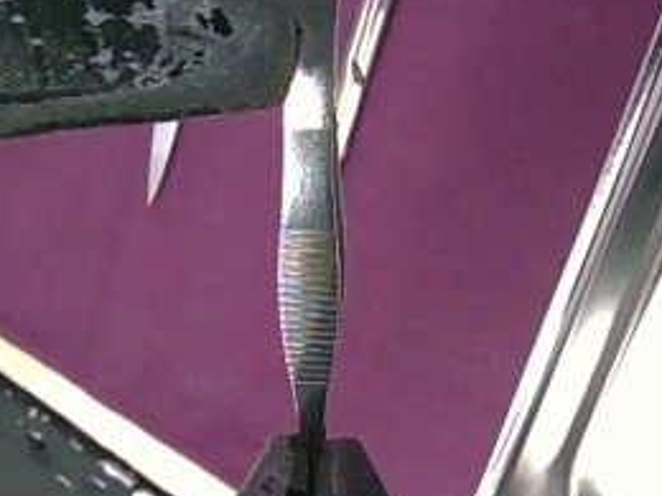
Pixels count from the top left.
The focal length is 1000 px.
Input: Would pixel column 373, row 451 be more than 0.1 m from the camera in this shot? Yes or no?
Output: Yes.
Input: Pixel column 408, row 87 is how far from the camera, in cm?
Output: 28.1 cm.
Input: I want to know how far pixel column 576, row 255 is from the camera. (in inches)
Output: 8.3 in.
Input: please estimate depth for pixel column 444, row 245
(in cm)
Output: 27.9 cm.
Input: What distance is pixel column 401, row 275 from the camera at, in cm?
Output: 28.7 cm.
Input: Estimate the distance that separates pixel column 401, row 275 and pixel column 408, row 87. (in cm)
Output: 5.3 cm.
